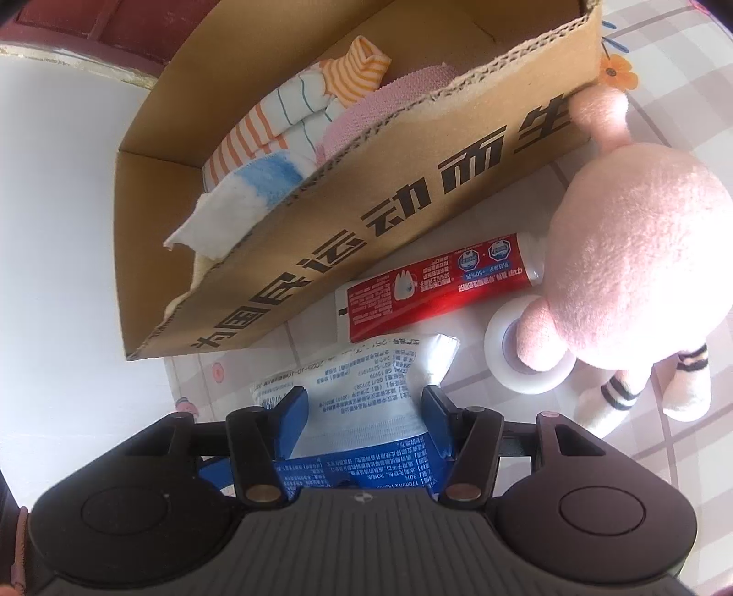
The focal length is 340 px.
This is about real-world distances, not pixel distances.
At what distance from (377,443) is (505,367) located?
0.240ft

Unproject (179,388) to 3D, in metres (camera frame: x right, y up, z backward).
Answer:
(-0.224, -0.091, -0.366)

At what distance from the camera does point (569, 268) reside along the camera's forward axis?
0.100 meters

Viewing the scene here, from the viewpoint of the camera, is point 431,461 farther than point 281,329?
No

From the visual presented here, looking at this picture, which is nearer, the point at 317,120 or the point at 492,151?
the point at 492,151

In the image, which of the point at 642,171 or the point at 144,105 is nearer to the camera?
the point at 642,171

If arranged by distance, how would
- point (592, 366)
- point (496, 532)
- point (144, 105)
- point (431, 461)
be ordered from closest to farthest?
point (496, 532) < point (431, 461) < point (592, 366) < point (144, 105)

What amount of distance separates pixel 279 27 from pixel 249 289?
0.220 m

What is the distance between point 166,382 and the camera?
0.637 m

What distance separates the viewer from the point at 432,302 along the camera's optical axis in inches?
6.96

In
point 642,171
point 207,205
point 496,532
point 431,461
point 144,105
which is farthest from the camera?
point 144,105

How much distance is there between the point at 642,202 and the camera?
74 millimetres

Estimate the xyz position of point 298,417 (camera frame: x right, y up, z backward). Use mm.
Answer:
(-23, -37, -118)

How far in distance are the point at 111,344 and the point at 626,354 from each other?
2.547 ft

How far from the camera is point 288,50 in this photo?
22.3 cm

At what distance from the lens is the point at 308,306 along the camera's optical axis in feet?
0.813

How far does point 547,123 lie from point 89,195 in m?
0.904

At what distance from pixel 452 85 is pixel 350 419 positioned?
11.9cm

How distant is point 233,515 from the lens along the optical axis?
52 millimetres

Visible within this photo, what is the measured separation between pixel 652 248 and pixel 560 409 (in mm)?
108

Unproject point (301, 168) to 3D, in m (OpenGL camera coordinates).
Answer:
(-0.039, 0.090, -0.199)

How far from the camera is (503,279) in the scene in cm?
15.2

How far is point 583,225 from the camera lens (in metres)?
0.093
